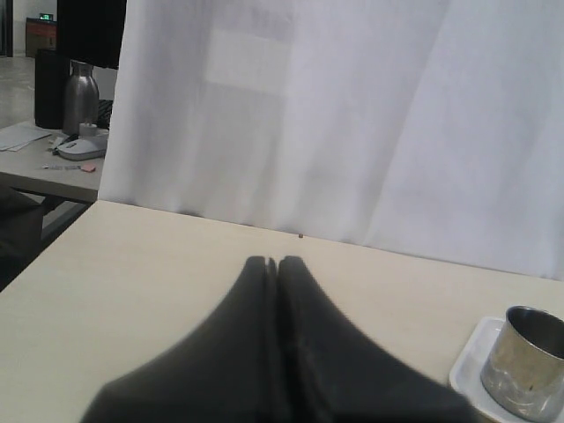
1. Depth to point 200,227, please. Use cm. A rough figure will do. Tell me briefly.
From the viewpoint of this photo, point 200,227 is 65 centimetres away.
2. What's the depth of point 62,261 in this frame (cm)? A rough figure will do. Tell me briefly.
From where the picture was taken, point 62,261 is about 51 centimetres away.
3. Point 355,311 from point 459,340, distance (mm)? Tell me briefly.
Taking depth into account, point 355,311 and point 459,340 are 127 millimetres apart.
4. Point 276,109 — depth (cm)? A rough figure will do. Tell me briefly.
Seen from the camera, point 276,109 lies at a depth of 63 centimetres.
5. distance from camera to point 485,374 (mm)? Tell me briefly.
The range from the camera to point 485,374 is 462 millimetres.
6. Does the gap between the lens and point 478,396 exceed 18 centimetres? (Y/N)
Y
